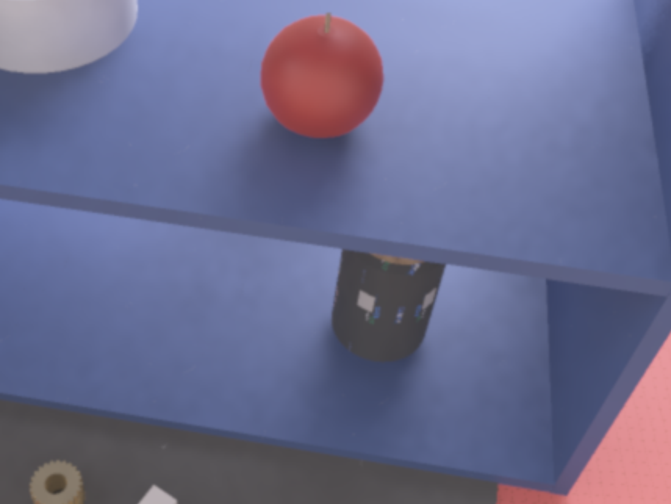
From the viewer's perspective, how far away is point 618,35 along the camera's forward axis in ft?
1.88

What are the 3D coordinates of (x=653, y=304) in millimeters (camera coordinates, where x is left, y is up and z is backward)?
(-152, -25, -485)

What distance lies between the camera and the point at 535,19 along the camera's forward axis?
57.7 centimetres

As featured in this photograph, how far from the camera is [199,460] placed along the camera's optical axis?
0.61 meters

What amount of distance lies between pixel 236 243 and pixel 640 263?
0.33 m

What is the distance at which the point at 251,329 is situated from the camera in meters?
0.67

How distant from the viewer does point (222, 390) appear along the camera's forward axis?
63.4cm

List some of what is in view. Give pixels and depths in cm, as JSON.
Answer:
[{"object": "gear", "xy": [53, 482], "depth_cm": 57.9}]

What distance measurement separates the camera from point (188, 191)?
0.47m

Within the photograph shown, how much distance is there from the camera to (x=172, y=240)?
711mm

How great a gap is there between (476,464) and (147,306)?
24.4 cm

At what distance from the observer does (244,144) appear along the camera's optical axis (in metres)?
0.49

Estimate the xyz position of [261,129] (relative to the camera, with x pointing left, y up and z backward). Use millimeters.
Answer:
(38, 64, -498)
